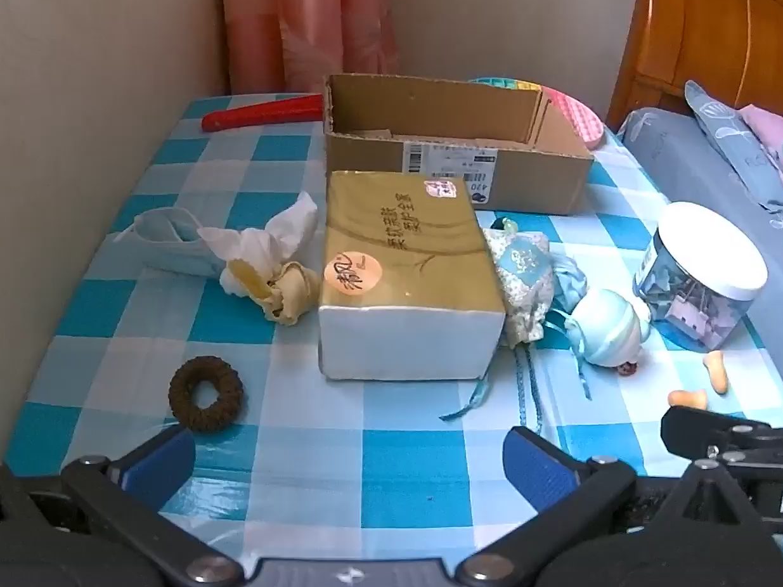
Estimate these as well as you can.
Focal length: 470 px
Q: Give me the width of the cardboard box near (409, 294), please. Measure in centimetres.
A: Approximately 9.0 cm.
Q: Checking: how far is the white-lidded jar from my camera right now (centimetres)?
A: Approximately 24.5 cm.
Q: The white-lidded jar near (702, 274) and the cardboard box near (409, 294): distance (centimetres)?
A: Approximately 20.2 cm.
